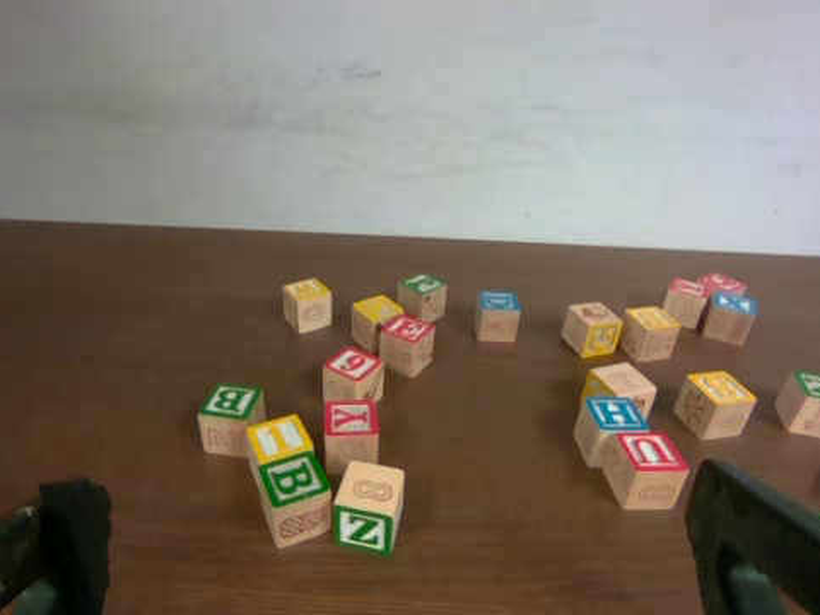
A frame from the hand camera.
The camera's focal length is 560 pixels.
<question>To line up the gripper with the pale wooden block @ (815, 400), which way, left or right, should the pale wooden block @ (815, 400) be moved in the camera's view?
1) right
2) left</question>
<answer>2)</answer>
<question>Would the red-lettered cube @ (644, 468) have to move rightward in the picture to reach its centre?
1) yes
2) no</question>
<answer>2)</answer>
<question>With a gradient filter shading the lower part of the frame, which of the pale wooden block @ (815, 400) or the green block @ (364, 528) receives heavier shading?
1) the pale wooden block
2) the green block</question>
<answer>2)</answer>
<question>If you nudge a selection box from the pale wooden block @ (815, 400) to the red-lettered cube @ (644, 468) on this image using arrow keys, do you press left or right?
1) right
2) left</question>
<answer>2)</answer>
